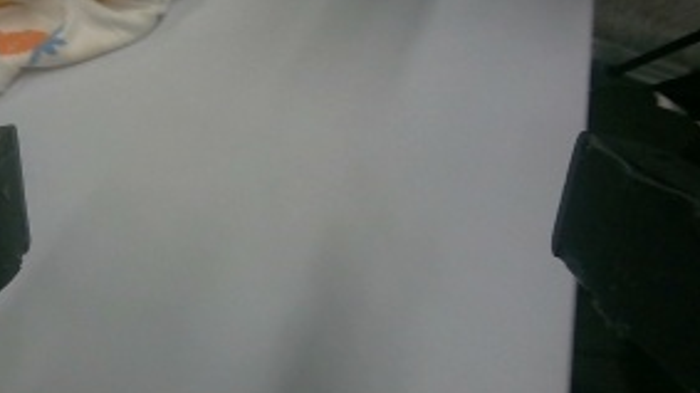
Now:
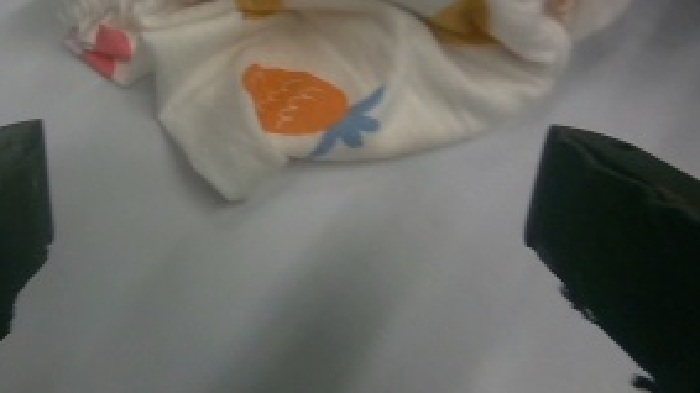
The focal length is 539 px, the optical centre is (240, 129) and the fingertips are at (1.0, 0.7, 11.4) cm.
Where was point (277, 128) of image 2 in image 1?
[7, 52]
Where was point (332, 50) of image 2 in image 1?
[42, 16]
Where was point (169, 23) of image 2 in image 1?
out of view
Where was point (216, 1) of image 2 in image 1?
out of view
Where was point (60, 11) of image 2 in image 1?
out of view
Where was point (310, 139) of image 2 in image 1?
[25, 54]
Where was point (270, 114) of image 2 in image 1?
[3, 48]
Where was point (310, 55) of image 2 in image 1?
[30, 22]
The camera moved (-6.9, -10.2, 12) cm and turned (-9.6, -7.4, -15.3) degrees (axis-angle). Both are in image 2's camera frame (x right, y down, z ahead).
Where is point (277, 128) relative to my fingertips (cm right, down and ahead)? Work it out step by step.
Match in image 1: (7, 52)
Lens distortion: small
Corrected for the turn = (7, 52) rotated by (9.6, 7.4, 15.3) degrees = (116, -88)
Shift in y = -88 - 128 = -216 px
Pixels from centre = -88 - 129 = -217 px
Depth = (focal length × move down - pixels from centre × move ahead) / shift = (539 × (-10.2) - (-217) × 12) / (-216) = (-5497.8 - (-2604)) / (-216) = -2893.8 / (-216) = 13.4 cm
Right of the camera = (x - centre x) × depth / focal length = (277 - 240) × 13.4 / 539 = 0.9 cm
Down from the camera = (y - centre y) × depth / focal length = (128 - 129) × 13.4 / 539 = 0.0 cm
Offset = (right, down, depth) - fingertips = (0.9, 0.0, 13.4) - (1.0, 0.7, 11.4) = (-0.1, -0.7, 2.0) cm
Between the fingers? no
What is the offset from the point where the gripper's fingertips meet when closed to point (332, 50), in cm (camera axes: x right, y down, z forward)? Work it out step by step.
Match in image 1: (42, 16)
Lens distortion: small
Corrected for the turn = (42, 16) rotated by (9.6, 7.4, 15.3) degrees = (157, -117)
Shift in x = 157 - 332 = -175 px
Pixels from centre = 157 - 240 = -83 px
Depth = (focal length × move right - pixels from centre × move ahead) / shift = (539 × (-6.9) - (-83) × 12) / (-175) = (-3719.1 - (-996)) / (-175) = -2723.1 / (-175) = 15.6 cm
Right of the camera = (x - centre x) × depth / focal length = (332 - 240) × 15.6 / 539 = 2.7 cm
Down from the camera = (y - centre y) × depth / focal length = (50 - 129) × 15.6 / 539 = -2.3 cm
Offset = (right, down, depth) - fingertips = (2.7, -2.3, 15.6) - (1.0, 0.7, 11.4) = (1.7, -3.0, 4.2) cm
Between the fingers? no
